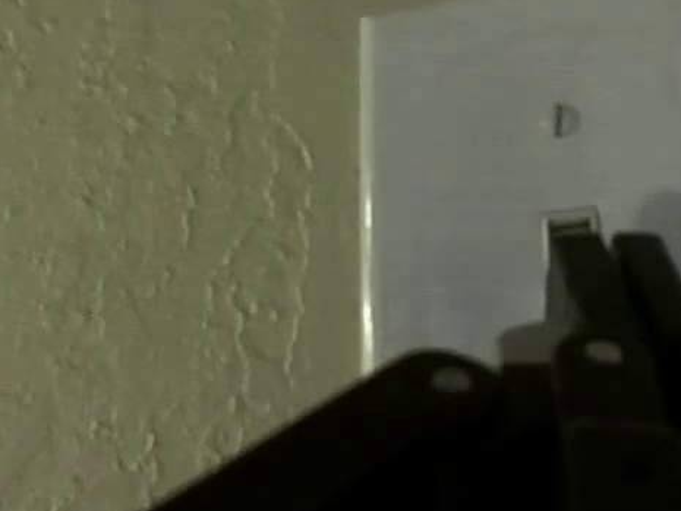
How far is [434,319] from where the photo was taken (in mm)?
196

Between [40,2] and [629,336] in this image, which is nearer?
[629,336]

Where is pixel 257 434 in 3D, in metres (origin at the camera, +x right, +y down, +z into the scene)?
(-0.015, 0.033, 0.202)

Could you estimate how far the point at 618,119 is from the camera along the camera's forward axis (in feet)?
0.636

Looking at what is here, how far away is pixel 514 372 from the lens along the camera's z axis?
131mm

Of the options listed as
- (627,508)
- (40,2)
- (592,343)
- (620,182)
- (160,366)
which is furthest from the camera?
(40,2)

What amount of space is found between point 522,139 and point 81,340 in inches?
3.89

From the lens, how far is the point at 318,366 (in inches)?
7.96

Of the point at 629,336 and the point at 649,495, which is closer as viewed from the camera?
the point at 649,495

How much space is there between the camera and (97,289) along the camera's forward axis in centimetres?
22.8

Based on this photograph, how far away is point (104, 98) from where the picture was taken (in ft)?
0.810

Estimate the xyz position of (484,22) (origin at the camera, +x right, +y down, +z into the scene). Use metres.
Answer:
(0.029, -0.047, 0.213)

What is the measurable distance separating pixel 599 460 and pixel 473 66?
4.96 inches

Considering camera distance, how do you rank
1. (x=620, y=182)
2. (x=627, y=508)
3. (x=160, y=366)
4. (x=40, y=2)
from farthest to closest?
(x=40, y=2) → (x=160, y=366) → (x=620, y=182) → (x=627, y=508)

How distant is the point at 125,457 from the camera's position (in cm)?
21.2

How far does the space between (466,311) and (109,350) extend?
0.075 meters

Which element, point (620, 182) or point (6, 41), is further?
point (6, 41)

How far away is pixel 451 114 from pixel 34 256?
3.80 inches

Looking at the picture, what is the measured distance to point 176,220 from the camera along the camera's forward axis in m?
0.227

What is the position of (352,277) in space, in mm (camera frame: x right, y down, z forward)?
(2, 4, 206)

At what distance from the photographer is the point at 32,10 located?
0.266 meters

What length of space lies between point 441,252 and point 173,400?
6.0cm

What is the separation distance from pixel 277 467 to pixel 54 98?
169 millimetres
